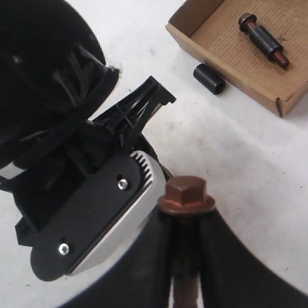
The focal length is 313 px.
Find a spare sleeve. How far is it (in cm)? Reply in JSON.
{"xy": [209, 78], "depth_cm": 32.2}
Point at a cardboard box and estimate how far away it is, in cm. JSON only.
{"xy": [256, 90], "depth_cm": 27.3}
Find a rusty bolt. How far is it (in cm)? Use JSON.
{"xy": [185, 197], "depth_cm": 10.4}
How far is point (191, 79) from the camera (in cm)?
34.8
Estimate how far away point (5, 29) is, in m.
0.14
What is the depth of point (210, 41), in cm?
35.5
